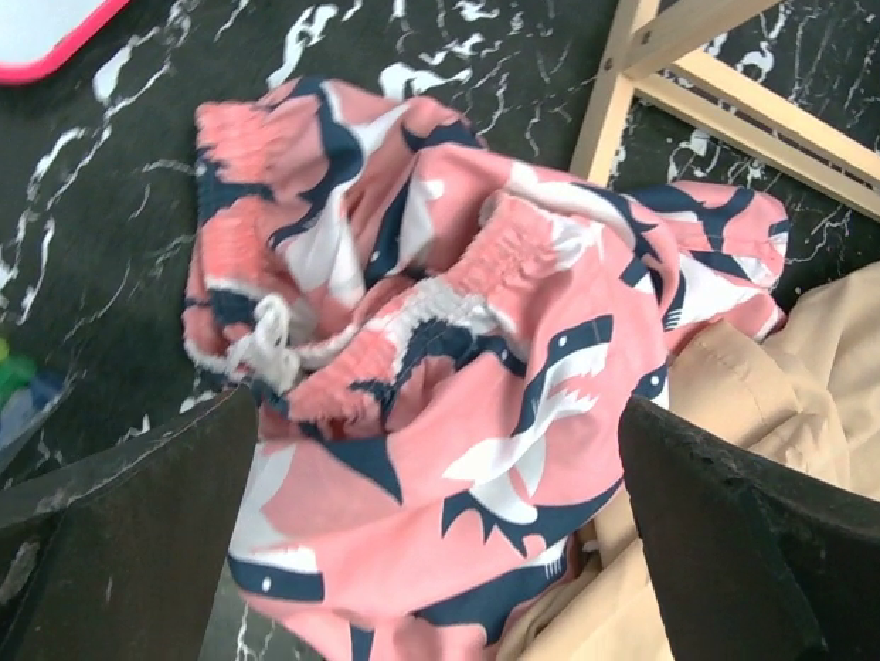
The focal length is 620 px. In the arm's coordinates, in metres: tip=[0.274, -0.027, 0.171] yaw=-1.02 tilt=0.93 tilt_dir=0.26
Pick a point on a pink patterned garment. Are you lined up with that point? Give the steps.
Pink patterned garment: pixel (447, 298)
Going straight down, the gripper lands at: (350, 373)
Gap right in the picture ≈ 0.038 m
Gap up in the picture ≈ 0.029 m
Picture right, in the arm's axes = (cos(yaw), sin(yaw)) = (cos(-1.02), sin(-1.02)) = (0.523, -0.852)
Picture up, in the arm's axes = (-sin(yaw), cos(yaw)) = (0.852, 0.523)
Move = gap right × picture right + gap up × picture up = 0.038 × (0.523, -0.852) + 0.029 × (0.852, 0.523) = (0.045, -0.017) m
Target = tip + move = (0.274, -0.027) + (0.045, -0.017) = (0.319, -0.044) m
Length of the move = √(0.045² + (-0.017)²) = 0.048 m
Lined up (within 0.02 m)? 0.048 ≥ 0.02, so no
